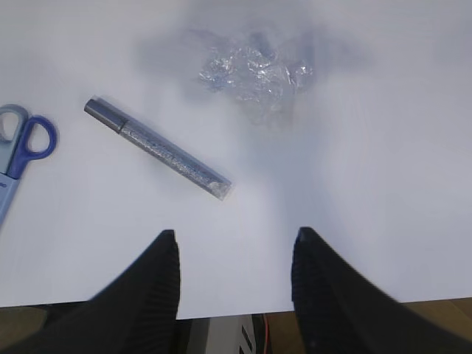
Find: distance between gripper tips and the silver pen. In millimetres, please.
From the end effector fingertips to the silver pen it is 191 mm.

Find: distance between gripper tips and the blue scissors. In millimetres, please.
From the end effector fingertips to the blue scissors it is 253 mm.

